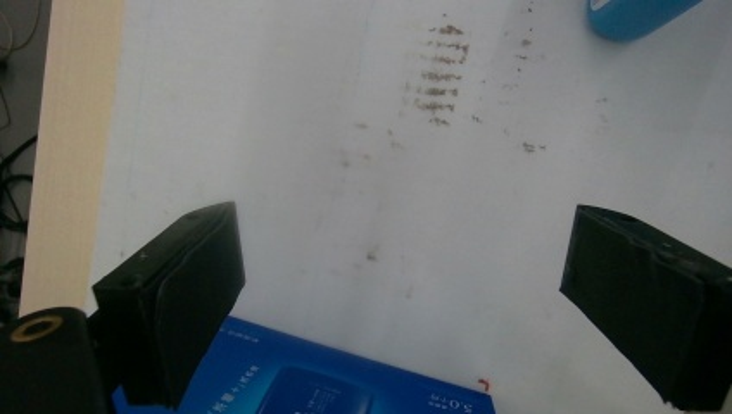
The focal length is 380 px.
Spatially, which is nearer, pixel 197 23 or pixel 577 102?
pixel 577 102

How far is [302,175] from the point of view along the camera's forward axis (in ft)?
0.985

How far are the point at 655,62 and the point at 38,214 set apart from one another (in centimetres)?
52.9

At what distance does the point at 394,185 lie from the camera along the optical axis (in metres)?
0.291

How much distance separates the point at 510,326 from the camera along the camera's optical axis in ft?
0.950

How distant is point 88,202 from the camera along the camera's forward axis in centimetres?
33.9

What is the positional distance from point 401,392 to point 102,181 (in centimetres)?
30.6

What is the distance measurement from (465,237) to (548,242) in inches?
2.40

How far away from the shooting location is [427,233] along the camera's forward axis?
29.1 centimetres

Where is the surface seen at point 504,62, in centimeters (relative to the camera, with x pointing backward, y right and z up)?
(-27.2, 10.1, 10.5)

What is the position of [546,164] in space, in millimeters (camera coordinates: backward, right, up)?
(-275, 132, 31)

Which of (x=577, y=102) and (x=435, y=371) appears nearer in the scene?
(x=577, y=102)

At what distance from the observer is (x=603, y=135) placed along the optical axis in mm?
268

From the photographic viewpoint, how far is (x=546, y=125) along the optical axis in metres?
0.272

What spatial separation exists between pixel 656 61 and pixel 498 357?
244mm

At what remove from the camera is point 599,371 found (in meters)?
0.284

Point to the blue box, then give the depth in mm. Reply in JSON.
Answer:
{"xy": [302, 383], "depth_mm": 251}

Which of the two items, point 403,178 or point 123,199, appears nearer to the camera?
point 403,178
